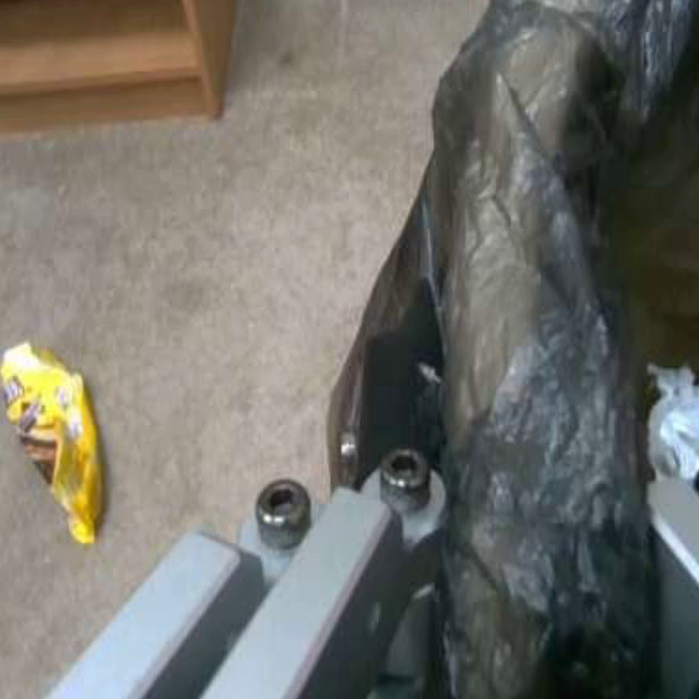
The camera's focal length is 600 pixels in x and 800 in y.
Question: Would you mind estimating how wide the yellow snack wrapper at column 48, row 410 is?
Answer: I'd estimate 3 in.

